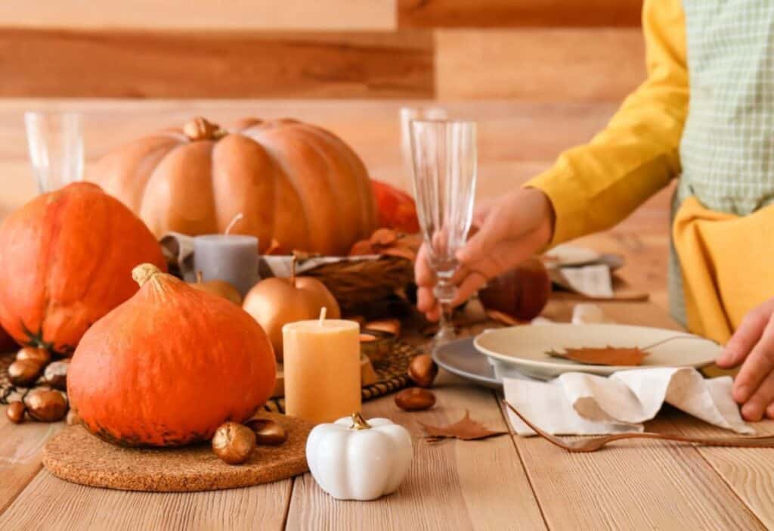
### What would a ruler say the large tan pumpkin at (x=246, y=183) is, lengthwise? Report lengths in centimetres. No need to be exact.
31 centimetres

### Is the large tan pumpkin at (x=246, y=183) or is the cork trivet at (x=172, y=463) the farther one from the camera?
the large tan pumpkin

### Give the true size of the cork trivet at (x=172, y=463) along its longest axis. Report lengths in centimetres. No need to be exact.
20 centimetres

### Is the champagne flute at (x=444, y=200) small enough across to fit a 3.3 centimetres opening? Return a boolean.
false

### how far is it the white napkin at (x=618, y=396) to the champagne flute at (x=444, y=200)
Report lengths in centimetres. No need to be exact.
33 centimetres

